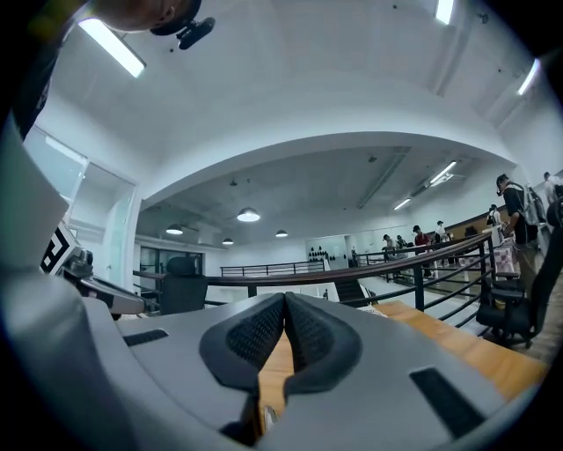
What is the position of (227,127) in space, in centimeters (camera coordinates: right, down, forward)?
(-84.7, -148.6, 162.8)

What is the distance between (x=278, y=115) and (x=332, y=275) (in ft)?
6.352

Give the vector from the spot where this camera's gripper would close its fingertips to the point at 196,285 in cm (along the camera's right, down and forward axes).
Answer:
(-68.9, 41.5, 79.3)

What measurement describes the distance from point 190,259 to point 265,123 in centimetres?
177.8

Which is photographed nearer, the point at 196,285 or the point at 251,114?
the point at 196,285

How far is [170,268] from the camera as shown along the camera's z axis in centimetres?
98.0

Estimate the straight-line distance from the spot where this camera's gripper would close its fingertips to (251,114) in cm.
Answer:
227.9

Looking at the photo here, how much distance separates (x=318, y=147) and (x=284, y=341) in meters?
1.761

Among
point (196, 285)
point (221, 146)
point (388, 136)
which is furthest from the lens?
point (221, 146)

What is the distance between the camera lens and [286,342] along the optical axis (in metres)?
0.470

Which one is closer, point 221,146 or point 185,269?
point 185,269

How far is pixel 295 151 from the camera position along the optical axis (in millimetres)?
1453

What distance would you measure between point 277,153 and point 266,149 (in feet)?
0.464

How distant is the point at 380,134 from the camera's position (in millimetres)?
1146

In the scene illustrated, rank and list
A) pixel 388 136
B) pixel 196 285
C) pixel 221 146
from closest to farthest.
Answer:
pixel 196 285 → pixel 388 136 → pixel 221 146

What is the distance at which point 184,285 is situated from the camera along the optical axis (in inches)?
35.35

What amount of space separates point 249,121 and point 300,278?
204.5 centimetres

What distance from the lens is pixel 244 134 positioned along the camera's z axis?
1505 mm

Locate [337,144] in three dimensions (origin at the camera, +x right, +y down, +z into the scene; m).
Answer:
(0.623, -0.963, 1.361)

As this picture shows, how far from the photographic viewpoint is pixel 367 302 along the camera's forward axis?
2.768 ft

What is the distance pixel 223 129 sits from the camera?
1644 mm

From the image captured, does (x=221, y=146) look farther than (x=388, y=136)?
Yes

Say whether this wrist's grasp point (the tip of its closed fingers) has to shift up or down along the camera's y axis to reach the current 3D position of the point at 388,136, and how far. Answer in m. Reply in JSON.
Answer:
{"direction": "up", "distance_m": 1.118}

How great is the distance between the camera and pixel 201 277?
0.935 m

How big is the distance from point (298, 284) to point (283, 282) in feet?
0.358

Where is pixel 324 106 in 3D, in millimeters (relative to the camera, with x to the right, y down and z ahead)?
(525, -1588, 1358)
